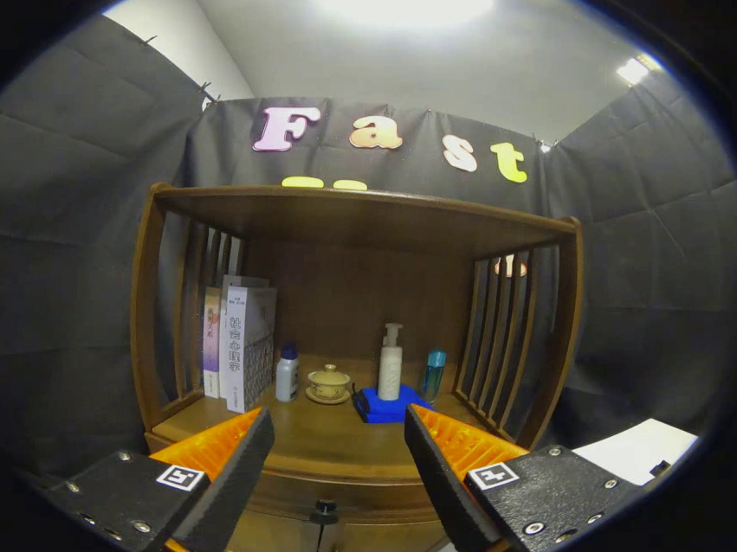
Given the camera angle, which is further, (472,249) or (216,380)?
(472,249)

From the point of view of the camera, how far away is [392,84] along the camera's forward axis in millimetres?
1898

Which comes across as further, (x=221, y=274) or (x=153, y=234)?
(x=221, y=274)

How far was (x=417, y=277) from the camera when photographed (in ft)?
2.068

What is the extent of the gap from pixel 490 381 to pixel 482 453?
0.442 m

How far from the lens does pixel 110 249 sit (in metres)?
0.618

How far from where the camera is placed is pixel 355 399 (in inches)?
20.21

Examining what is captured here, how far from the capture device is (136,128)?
0.642 meters

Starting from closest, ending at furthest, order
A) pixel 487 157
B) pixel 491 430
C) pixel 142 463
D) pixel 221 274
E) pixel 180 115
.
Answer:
1. pixel 142 463
2. pixel 491 430
3. pixel 221 274
4. pixel 180 115
5. pixel 487 157

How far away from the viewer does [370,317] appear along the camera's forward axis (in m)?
0.616

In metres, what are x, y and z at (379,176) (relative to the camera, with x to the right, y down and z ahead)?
(0.055, -0.478, 1.129)

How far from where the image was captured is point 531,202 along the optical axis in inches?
48.21

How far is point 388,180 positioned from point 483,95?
5.732 feet

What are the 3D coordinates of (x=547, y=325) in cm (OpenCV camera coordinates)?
(84.7, 24.9, 111.7)

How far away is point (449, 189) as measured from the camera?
1.163 m

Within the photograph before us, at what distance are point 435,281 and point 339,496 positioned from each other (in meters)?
0.519

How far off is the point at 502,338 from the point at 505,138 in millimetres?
1407

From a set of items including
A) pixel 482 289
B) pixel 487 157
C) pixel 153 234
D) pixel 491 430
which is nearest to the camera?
pixel 153 234

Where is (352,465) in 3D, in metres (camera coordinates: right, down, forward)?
(-0.012, 0.285, 0.295)

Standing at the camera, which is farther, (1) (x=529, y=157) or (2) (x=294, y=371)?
(1) (x=529, y=157)

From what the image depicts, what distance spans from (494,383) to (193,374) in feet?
1.757

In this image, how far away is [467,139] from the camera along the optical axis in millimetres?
1241

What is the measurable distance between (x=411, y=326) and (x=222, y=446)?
559 mm
